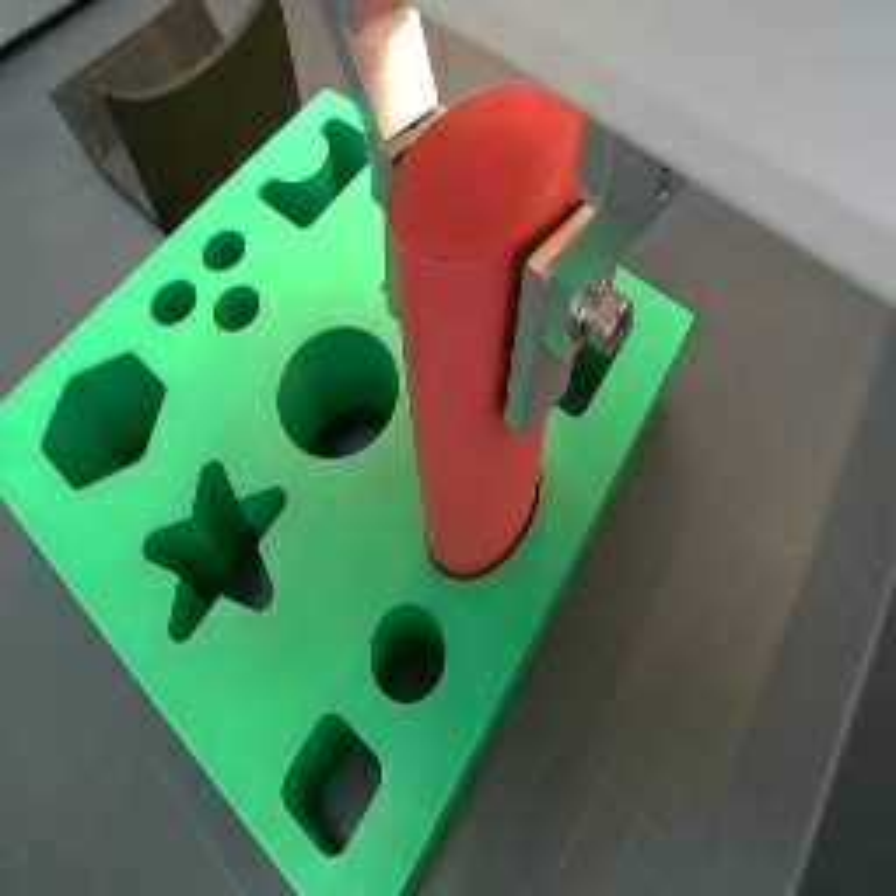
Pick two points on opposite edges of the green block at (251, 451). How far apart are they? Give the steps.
Real span ≈ 23.0 cm
Edge pixels: (68, 339), (539, 628)
Apparent span = √((539 − 68)² + (628 − 339)²) = 553 px
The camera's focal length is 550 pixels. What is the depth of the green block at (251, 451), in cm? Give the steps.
Depth = focal length × real span ÷ apparent span = 550 × 23.0 ÷ 553 = 22.9 cm
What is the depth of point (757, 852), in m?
0.204
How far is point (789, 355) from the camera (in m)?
0.291
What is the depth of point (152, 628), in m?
0.196
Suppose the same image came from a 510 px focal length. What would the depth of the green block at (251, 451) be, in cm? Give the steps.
Depth = focal length × real span ÷ apparent span = 510 × 23.0 ÷ 553 = 21.2 cm
